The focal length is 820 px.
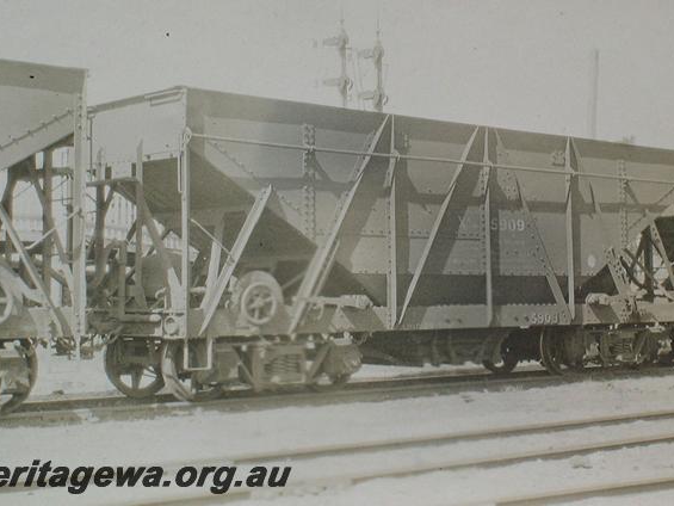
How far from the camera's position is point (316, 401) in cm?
1082

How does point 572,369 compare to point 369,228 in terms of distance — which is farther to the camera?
point 572,369

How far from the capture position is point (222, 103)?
10434 mm

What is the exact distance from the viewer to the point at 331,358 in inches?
447

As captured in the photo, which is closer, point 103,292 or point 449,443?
point 449,443

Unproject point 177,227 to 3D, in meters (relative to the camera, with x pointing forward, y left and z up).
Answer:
(11.67, 2.25, 0.36)

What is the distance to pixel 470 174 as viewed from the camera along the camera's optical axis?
499 inches

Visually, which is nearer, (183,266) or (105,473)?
(105,473)

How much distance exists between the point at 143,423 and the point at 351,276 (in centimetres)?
360

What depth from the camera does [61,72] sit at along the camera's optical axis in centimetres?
962

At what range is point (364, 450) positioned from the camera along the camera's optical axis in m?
8.04

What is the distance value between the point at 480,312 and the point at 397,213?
2.11 meters

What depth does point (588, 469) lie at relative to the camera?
7447 millimetres

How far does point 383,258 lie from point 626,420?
13.1 ft

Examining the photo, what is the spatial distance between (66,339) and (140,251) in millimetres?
1589

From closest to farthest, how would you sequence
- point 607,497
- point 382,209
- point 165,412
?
point 607,497
point 165,412
point 382,209

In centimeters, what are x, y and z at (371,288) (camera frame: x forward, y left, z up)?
(1165, -49, -50)

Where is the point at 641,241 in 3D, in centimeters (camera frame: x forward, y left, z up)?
(1587, -598, 22)

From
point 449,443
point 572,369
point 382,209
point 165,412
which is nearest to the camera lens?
point 449,443

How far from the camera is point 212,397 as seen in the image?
438 inches

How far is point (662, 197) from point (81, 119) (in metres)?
10.5

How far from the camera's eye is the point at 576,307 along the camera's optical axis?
1366cm

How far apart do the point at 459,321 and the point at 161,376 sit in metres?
4.42
